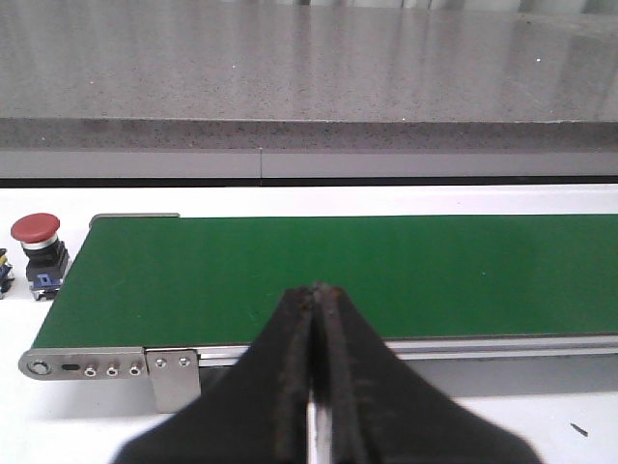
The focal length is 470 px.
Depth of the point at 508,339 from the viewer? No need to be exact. Measured from the camera, the point at 508,339 is 340 millimetres away.
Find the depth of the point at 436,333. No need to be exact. Relative to the camera, the point at 436,333 sits at a depth of 340 millimetres.
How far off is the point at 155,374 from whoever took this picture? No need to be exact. Measured from the camera, the point at 155,374 is 328 millimetres away.
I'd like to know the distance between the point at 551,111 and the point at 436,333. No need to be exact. distance from the point at 551,111 to the point at 436,333 is roughly 410 millimetres
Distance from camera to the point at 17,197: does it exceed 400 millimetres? yes
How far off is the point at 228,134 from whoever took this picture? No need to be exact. The point at 228,134 sits 573 millimetres from the camera.
